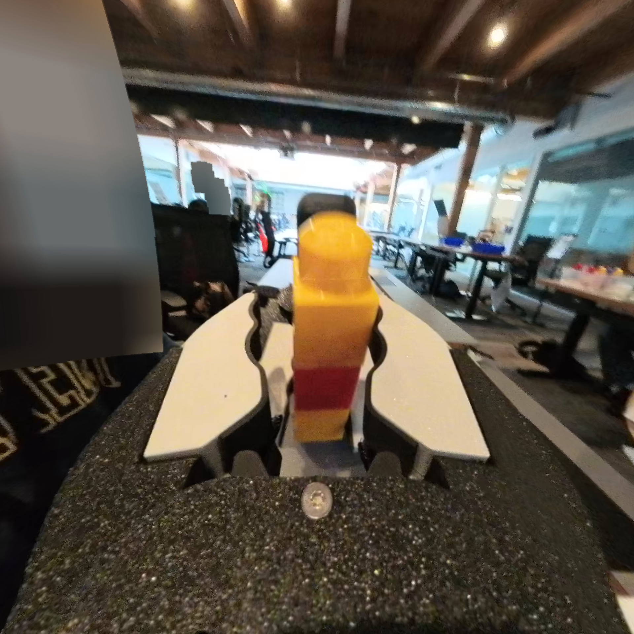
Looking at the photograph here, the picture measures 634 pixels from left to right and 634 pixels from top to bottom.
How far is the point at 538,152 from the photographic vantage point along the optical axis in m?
4.726

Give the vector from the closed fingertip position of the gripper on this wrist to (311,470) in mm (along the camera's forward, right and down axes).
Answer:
(234, -7, 228)

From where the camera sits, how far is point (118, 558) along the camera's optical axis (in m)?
0.041

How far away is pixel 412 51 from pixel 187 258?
4.746 metres

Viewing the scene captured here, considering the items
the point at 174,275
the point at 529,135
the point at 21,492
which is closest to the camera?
the point at 21,492

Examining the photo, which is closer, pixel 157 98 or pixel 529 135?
pixel 157 98

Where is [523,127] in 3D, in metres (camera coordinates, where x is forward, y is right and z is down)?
(4.978, 3.859, -3.538)

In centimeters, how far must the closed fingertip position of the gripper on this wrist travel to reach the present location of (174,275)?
142.4

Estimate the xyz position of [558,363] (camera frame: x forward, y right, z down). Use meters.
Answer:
(2.040, 1.855, 0.353)

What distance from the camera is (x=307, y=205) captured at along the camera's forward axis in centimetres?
19.4

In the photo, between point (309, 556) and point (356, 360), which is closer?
point (309, 556)

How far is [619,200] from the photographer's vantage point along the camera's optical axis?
11.645 feet

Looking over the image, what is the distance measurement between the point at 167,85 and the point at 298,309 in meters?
5.715

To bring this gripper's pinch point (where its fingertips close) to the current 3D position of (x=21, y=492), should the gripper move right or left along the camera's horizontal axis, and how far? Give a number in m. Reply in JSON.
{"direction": "left", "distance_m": 0.234}

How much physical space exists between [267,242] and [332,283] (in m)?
3.423

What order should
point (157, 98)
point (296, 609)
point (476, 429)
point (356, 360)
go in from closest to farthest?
1. point (296, 609)
2. point (476, 429)
3. point (356, 360)
4. point (157, 98)

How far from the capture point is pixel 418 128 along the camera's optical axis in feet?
15.230

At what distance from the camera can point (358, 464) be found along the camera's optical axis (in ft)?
1.296

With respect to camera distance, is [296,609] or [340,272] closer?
[296,609]

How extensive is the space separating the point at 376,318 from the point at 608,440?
2.211m

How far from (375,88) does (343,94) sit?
53.4 centimetres

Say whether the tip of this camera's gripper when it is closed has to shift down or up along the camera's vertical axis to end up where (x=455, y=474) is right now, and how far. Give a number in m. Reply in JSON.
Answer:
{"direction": "down", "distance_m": 0.043}

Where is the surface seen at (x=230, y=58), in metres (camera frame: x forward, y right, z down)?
(3.875, -1.263, -3.759)

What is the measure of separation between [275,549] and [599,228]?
5.631 meters

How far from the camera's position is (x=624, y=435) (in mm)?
1538

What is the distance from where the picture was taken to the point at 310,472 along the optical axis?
1.224 ft

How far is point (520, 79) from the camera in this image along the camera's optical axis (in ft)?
13.471
